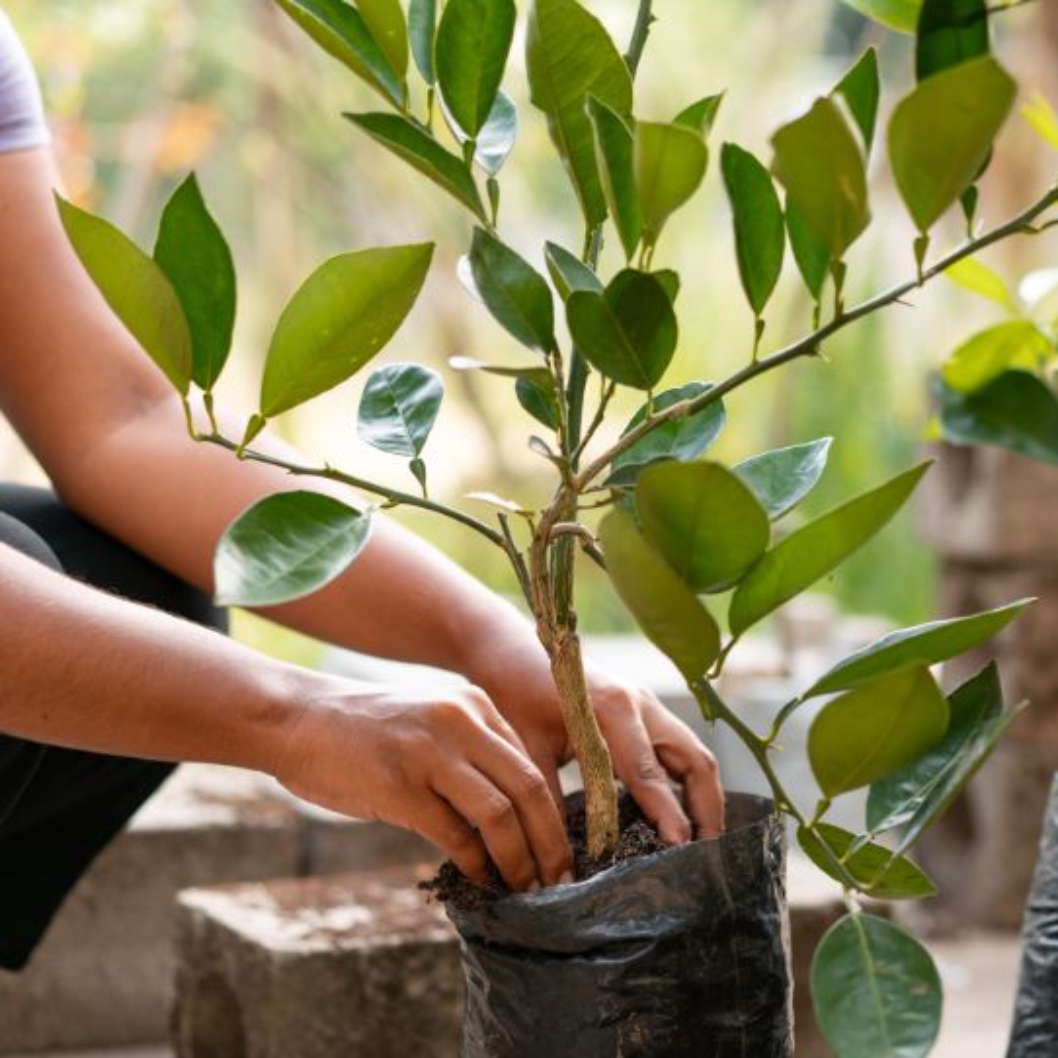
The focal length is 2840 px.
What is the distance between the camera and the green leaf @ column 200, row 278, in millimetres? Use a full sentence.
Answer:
The green leaf @ column 200, row 278 is at a depth of 1286 millimetres.
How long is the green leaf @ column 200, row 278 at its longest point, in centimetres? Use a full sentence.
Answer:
At full length, the green leaf @ column 200, row 278 measures close to 9.3 centimetres.
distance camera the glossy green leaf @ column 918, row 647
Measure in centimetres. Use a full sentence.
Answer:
In this image, the depth of the glossy green leaf @ column 918, row 647 is roughly 128.9 centimetres.
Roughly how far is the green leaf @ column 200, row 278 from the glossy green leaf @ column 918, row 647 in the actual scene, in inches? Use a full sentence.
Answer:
The distance of the green leaf @ column 200, row 278 from the glossy green leaf @ column 918, row 647 is about 14.4 inches.
